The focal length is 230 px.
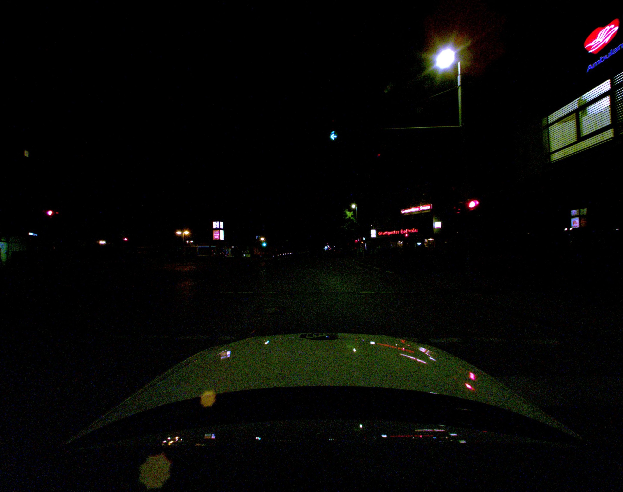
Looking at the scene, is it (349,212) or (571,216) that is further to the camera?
(349,212)

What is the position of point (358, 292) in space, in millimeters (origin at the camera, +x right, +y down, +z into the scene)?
(1459, 1620, 7949)

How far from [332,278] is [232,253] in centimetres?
4601

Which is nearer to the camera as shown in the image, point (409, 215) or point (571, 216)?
point (571, 216)

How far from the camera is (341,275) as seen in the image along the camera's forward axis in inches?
519

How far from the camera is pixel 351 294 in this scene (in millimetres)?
7506

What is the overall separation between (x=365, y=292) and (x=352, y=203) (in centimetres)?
3248

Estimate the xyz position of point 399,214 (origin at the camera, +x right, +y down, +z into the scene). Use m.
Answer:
(13.29, -4.76, 36.91)

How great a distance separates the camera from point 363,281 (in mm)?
10351

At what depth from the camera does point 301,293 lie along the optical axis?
25.7 feet

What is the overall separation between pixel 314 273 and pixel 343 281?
4014mm

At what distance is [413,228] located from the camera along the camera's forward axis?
34.8 meters

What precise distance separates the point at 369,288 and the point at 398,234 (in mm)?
30145

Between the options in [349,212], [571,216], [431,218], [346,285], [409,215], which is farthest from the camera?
[349,212]

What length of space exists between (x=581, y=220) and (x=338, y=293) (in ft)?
50.0

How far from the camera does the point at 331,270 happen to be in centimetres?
1630

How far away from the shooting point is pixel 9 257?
81.9 ft

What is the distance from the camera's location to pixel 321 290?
27.5 ft

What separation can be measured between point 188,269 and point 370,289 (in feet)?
56.0

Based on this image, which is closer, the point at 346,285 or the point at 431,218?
the point at 346,285

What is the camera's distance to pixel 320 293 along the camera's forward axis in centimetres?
774

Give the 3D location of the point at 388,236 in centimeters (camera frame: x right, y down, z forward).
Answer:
(1195, -133, 3819)

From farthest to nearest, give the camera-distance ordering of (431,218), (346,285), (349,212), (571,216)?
1. (349,212)
2. (431,218)
3. (571,216)
4. (346,285)
